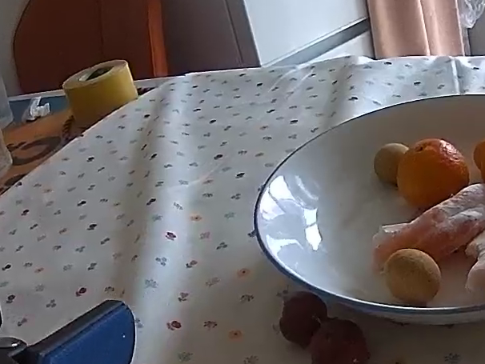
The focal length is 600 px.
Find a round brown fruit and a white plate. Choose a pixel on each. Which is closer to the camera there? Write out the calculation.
Round brown fruit: at (413, 276), depth ≈ 26.8 cm
White plate: at (319, 210), depth ≈ 35.4 cm
Compare the depths: 26.8 < 35.4
Answer: round brown fruit
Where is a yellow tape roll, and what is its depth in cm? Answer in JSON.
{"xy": [102, 88], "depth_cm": 62.2}
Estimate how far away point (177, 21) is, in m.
1.25
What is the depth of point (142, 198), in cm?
42.9
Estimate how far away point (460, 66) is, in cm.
54.6
